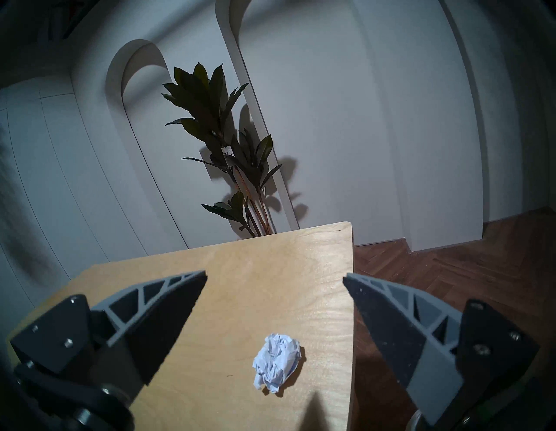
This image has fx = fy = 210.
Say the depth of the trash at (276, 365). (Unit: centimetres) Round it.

Around 18 centimetres.

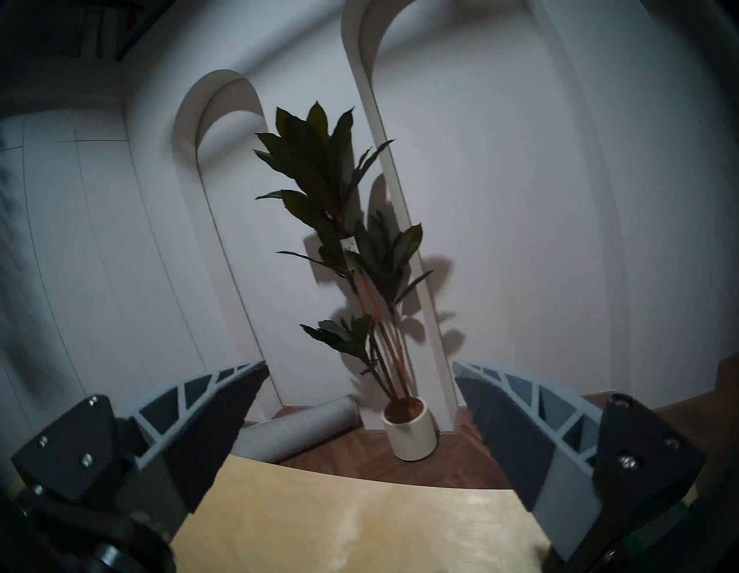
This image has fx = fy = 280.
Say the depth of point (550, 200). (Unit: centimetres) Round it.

Around 108 centimetres.

